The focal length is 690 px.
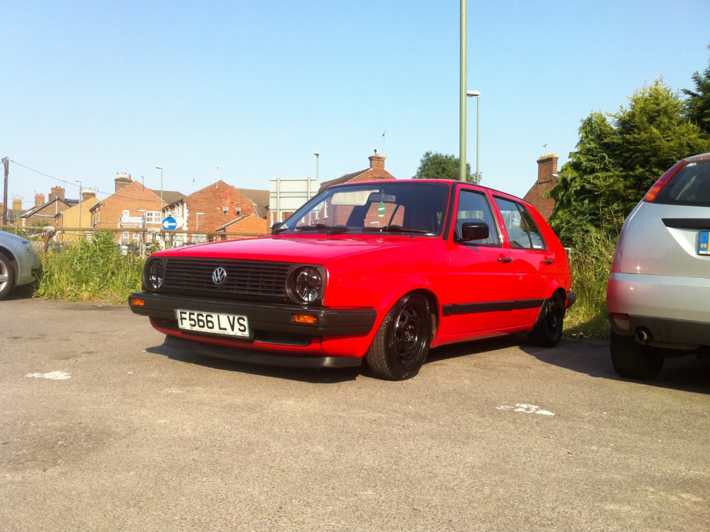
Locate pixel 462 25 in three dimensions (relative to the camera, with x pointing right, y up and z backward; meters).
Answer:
(1.88, 4.19, -12.03)

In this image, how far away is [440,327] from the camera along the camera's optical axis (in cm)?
513

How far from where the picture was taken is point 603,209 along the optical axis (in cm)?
1831

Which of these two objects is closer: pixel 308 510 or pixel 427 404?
pixel 308 510

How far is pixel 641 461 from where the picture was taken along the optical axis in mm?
3233

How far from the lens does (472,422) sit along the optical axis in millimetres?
3795

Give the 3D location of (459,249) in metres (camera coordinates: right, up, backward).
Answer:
(0.81, 0.13, -5.38)

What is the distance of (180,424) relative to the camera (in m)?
3.54

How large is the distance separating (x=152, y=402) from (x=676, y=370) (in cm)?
426

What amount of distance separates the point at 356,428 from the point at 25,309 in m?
6.48

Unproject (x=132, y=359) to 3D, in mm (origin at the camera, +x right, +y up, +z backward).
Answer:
(-1720, -718, -5332)

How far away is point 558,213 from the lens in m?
19.4

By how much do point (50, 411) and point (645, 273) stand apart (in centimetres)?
376

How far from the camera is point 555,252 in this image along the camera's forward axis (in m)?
7.05

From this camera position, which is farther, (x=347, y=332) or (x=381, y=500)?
(x=347, y=332)

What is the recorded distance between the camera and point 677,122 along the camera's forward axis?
19202 millimetres

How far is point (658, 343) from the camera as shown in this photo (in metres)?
4.65

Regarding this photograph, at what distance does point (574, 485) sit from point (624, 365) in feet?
8.24

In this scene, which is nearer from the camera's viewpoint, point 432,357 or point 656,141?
point 432,357

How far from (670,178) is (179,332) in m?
3.61

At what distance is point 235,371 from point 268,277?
842 mm

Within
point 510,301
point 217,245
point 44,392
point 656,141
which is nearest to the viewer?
point 44,392

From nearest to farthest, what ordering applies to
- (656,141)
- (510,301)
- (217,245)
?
(217,245) → (510,301) → (656,141)
